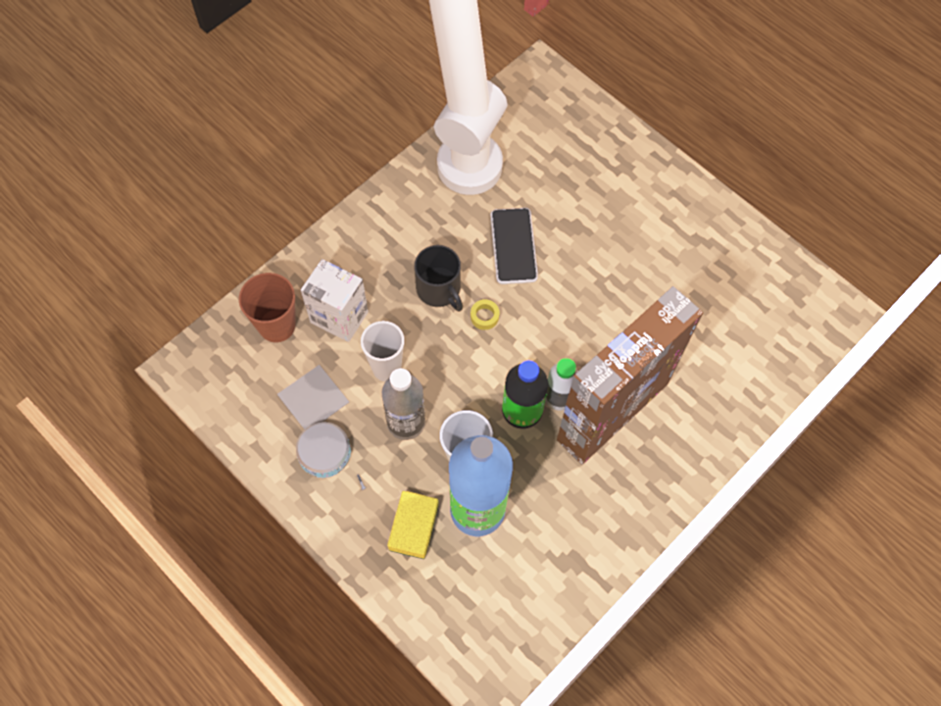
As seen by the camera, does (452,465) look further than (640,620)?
No

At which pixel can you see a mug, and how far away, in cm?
(438,277), 184.7 cm

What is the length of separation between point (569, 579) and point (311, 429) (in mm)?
469

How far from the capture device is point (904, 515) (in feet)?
7.999

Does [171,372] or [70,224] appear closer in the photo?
[171,372]

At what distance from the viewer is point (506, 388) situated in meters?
1.641

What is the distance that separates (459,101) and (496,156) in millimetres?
213

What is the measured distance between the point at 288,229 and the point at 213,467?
646 mm

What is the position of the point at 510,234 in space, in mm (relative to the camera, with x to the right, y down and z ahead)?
(70, -209, 1877)

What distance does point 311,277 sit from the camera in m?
1.707

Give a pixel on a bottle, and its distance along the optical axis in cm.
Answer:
[404,405], 160.2 cm

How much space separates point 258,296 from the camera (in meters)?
1.767

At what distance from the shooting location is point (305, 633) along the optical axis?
231.7 cm

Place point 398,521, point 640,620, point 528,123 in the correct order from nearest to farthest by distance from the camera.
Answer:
point 398,521, point 528,123, point 640,620

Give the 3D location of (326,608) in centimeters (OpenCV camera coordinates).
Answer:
(-31.6, 56.2, 233.9)

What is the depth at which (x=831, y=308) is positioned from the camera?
1.837m

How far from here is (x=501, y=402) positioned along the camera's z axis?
176.0 cm

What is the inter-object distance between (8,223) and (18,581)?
3.053ft

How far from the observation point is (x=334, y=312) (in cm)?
170.9
